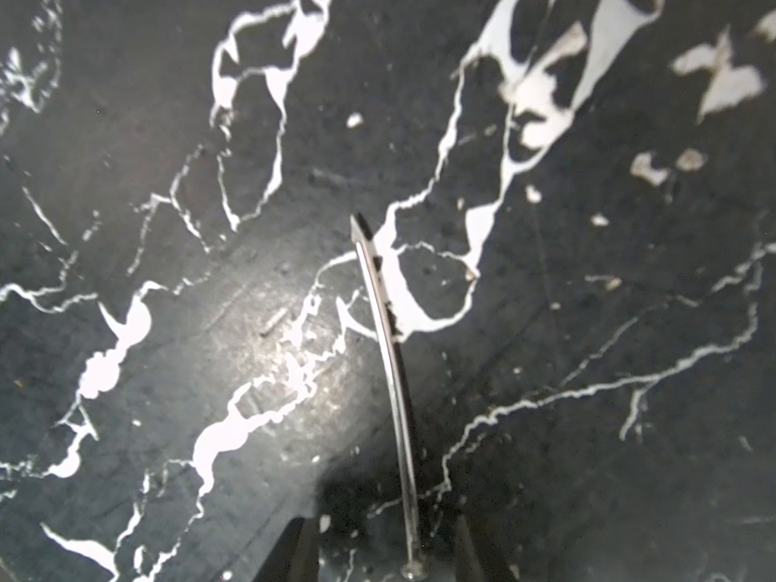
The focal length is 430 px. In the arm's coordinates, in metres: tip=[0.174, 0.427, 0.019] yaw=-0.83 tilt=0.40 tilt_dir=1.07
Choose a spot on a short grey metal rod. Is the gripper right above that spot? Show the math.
Short grey metal rod: at (418, 561)
Spot straight below the gripper: (391, 524)
Gap right in the picture ≈ 0.007 m
Gap up in the picture ≈ -0.008 m
Picture right, in the arm's axes = (cos(yaw), sin(yaw)) = (cos(-0.83), sin(-0.83)) = (0.675, -0.738)
Picture up, in the arm's axes = (-sin(yaw), cos(yaw)) = (0.738, 0.675)
Move = gap right * picture right + gap up * picture up = 0.007 * (0.675, -0.738) + (-0.008) * (0.738, 0.675) = (-0.001, -0.011) m
New position = tip + move = (0.174, 0.427) + (-0.001, -0.011) = (0.173, 0.416) m
Distance to move = sqrt((-0.001)^2 + (-0.011)^2) = 0.011 m
Lined up (within 0.02 m)? 0.011 < 0.02, so yes
